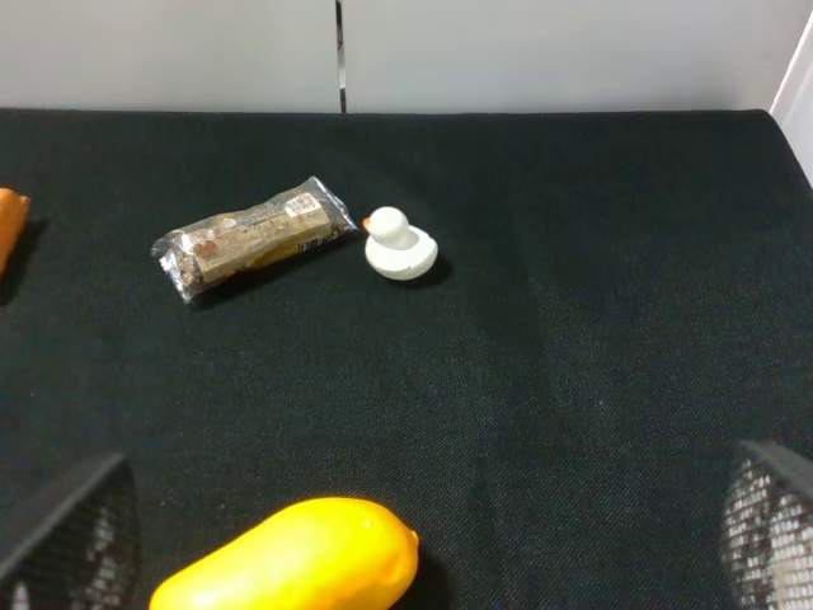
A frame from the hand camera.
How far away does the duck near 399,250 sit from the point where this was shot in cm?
51.8

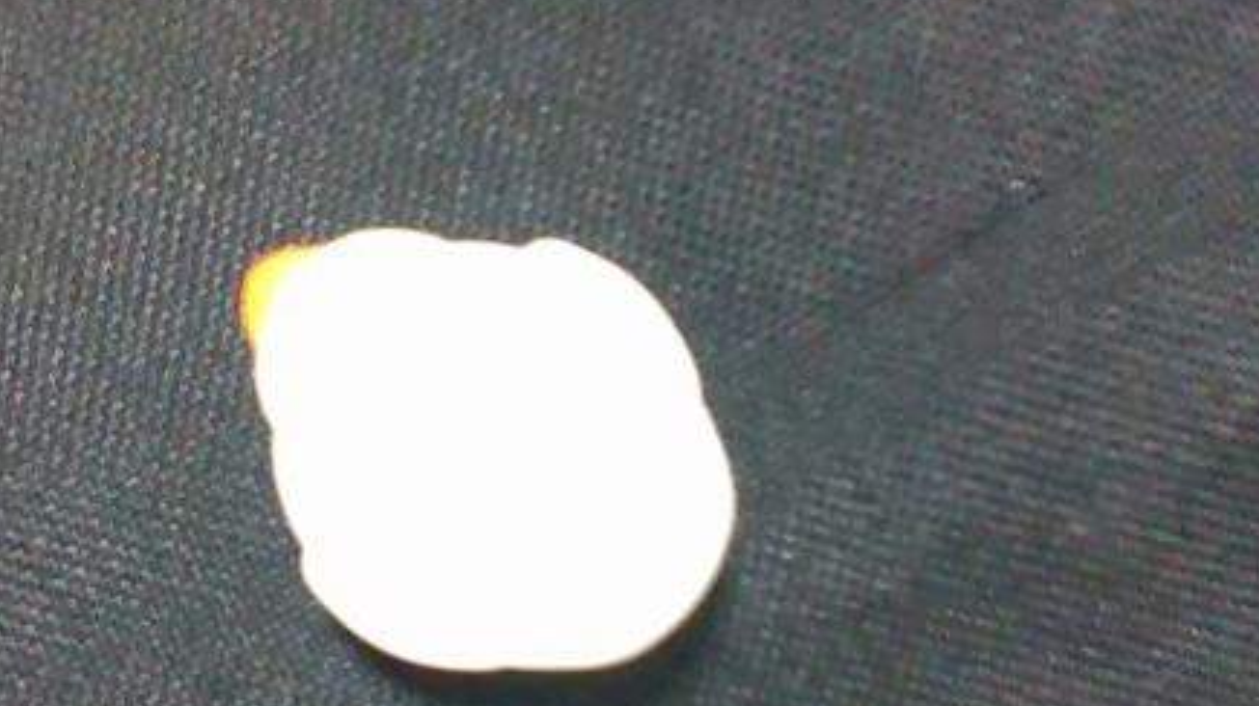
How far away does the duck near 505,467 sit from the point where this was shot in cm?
17.5

